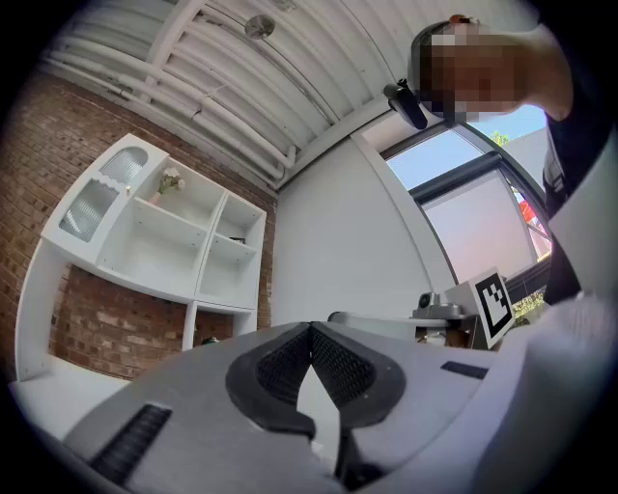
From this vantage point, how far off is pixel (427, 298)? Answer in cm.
Pixel (427, 298) sits about 14.3 cm away.
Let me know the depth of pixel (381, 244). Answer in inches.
Roughly 29.4 in from the viewpoint.
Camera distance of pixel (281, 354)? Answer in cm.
Roughly 6.9 cm from the viewpoint.
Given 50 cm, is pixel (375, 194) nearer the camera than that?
Nope.
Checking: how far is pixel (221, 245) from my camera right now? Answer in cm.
It's 76.1 cm away.
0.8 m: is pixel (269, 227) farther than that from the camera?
Yep.
